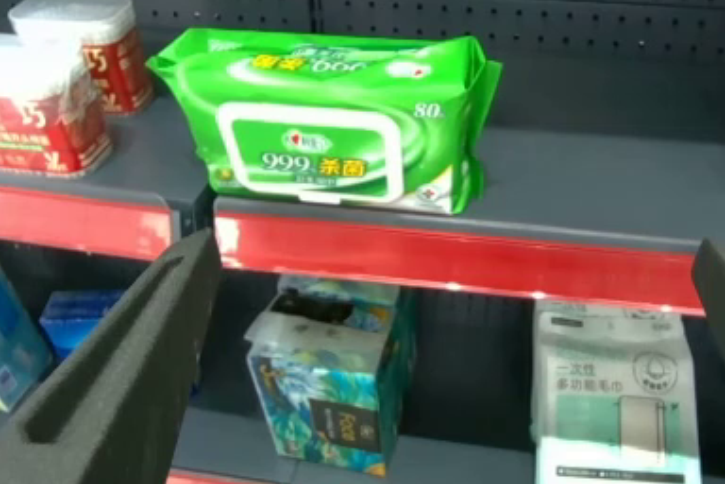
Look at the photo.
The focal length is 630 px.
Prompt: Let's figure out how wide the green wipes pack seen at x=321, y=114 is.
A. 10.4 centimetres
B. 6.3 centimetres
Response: A

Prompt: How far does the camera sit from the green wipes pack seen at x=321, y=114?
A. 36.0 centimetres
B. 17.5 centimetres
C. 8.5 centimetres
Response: A

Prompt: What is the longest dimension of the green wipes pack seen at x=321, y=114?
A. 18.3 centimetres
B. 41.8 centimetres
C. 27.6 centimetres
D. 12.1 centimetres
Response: A

